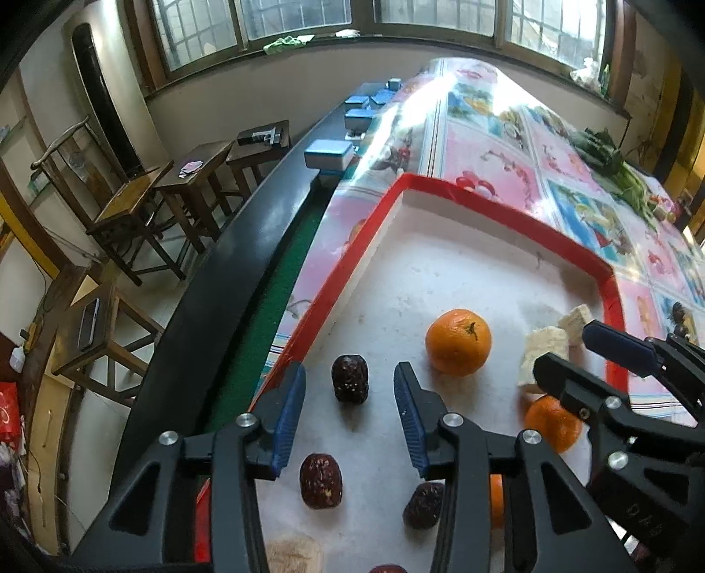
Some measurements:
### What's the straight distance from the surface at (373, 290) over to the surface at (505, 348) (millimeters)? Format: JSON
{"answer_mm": 93}

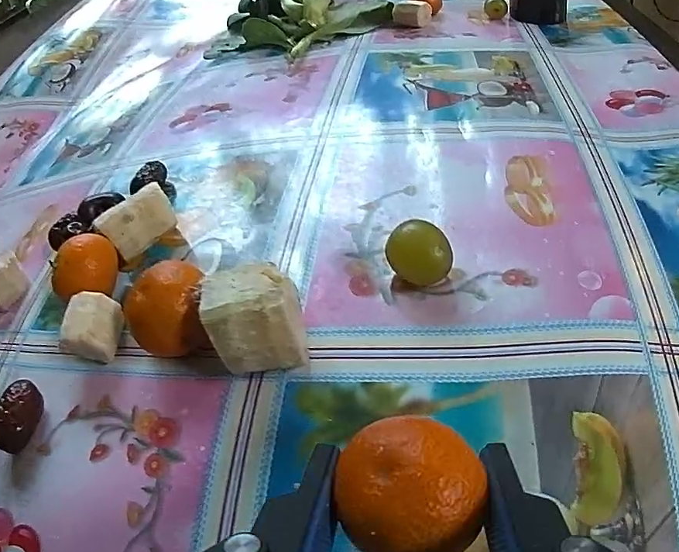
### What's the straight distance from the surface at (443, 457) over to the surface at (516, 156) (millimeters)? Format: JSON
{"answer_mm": 184}

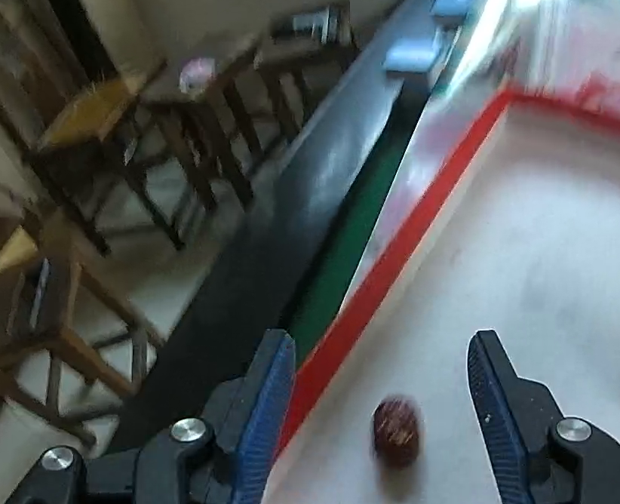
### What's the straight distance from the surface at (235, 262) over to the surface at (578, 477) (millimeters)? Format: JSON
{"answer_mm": 243}

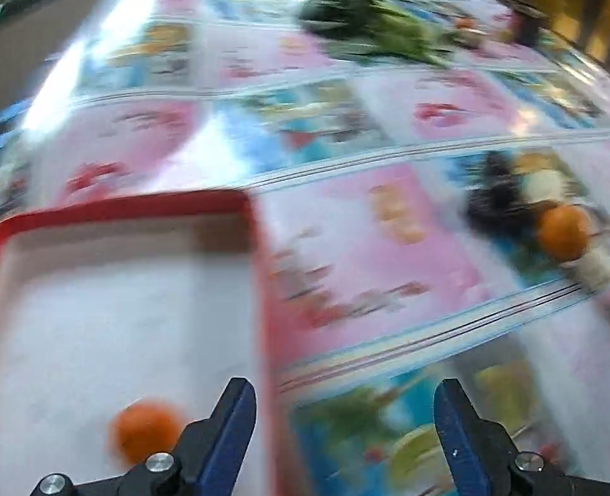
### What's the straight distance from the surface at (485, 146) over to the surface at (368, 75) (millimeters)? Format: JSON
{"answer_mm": 147}

